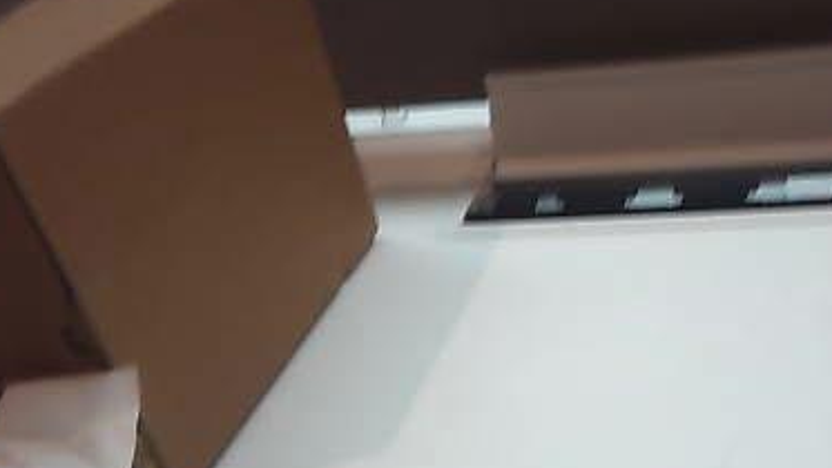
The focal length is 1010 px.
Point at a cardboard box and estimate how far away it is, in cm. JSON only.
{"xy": [119, 181], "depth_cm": 39.2}
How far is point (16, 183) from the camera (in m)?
0.346
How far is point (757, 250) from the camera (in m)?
0.540
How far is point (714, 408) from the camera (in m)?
0.438
